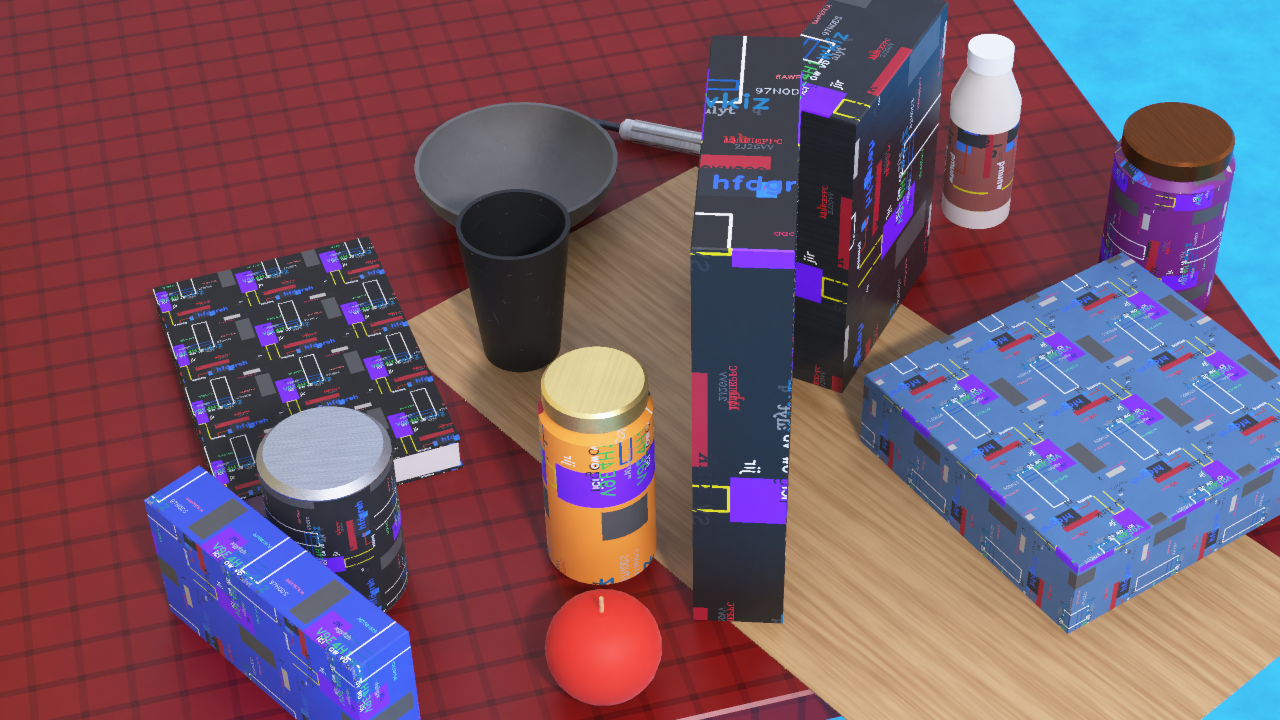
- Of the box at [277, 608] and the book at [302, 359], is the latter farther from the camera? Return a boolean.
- True
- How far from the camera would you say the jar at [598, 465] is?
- 120 cm.
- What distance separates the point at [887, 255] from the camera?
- 139 cm.
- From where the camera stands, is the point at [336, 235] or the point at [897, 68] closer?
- The point at [897, 68].
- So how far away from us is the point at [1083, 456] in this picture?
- 126 cm.
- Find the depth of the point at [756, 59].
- 119 cm.
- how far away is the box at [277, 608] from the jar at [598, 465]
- 19 cm.
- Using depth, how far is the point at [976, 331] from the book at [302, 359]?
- 42 cm.
